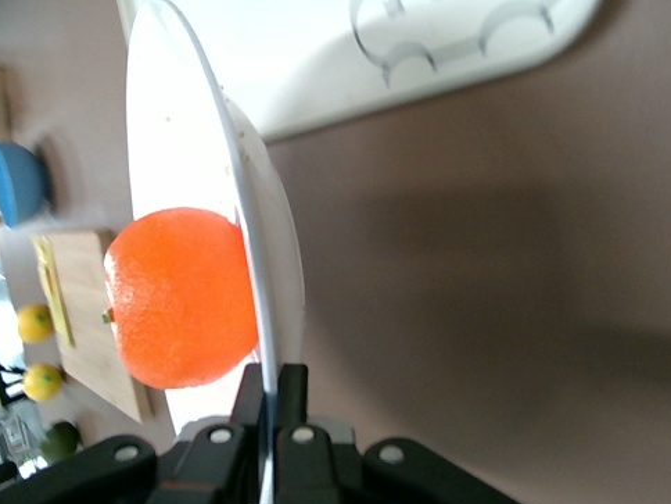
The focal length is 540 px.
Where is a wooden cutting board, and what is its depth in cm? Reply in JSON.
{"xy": [90, 360], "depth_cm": 77.0}
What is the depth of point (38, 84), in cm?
72.7
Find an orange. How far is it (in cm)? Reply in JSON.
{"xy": [176, 268], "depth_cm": 18.6}
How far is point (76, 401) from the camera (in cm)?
94.4
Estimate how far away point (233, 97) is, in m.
0.37
